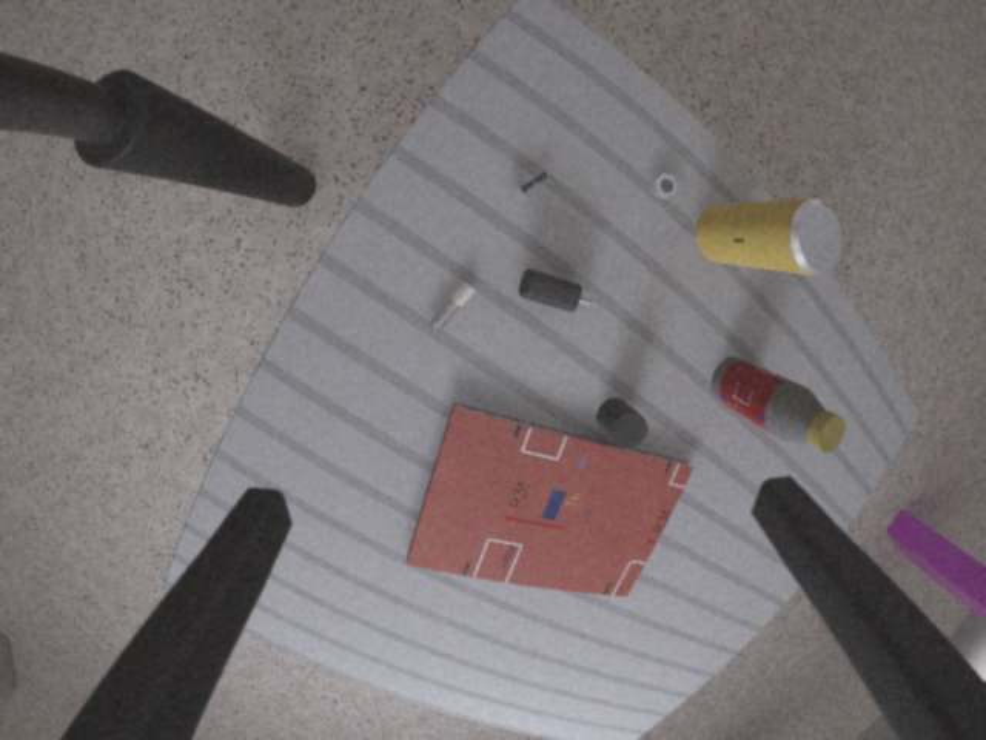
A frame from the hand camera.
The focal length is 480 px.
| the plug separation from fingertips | 274 millimetres. |
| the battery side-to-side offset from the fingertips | 33 millimetres to the left. |
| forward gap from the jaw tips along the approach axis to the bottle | 211 millimetres. |
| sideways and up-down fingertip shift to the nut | 150 millimetres to the right, 57 millimetres up. |
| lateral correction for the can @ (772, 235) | 187 millimetres to the right. |
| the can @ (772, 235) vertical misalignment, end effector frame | 34 millimetres up. |
